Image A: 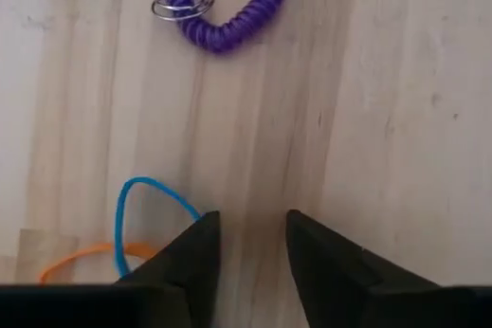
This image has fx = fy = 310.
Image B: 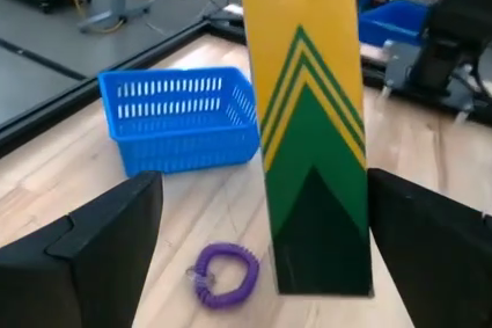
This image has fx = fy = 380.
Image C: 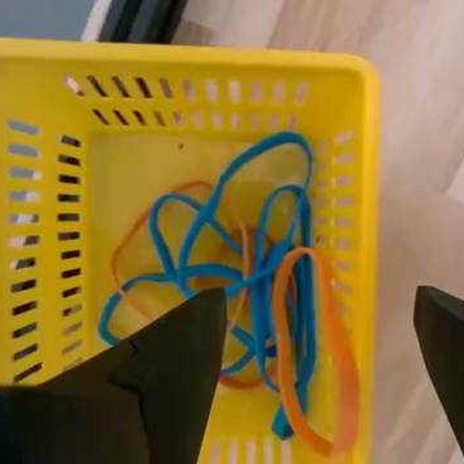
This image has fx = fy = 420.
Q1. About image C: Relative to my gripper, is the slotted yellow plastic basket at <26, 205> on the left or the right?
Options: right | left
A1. left

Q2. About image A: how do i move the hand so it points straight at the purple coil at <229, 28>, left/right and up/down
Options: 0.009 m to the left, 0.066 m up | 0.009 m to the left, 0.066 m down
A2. 0.009 m to the left, 0.066 m up

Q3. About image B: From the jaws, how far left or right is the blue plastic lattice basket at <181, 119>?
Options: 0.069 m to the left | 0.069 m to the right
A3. 0.069 m to the left

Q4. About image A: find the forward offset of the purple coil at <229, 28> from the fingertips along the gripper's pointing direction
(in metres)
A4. 0.013 m

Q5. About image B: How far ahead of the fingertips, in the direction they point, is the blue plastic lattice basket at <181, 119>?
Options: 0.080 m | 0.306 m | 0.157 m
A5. 0.306 m

